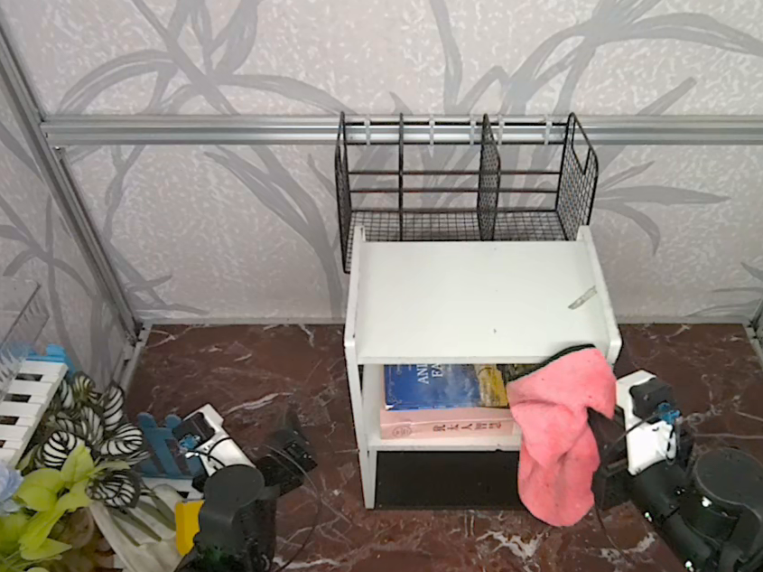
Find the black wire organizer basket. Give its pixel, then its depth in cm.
(535, 173), 104.8 cm
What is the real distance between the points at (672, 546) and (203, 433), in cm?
48.2
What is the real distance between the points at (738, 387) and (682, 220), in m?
0.30
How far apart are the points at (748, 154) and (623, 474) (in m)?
0.67
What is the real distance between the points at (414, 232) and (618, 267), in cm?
37.7
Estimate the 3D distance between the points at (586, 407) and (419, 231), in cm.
53.2
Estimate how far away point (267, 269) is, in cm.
118.3
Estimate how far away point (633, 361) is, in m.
1.19
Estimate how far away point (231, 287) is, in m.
1.22
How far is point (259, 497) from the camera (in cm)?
63.8
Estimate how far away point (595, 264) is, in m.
0.79
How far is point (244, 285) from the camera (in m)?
1.21
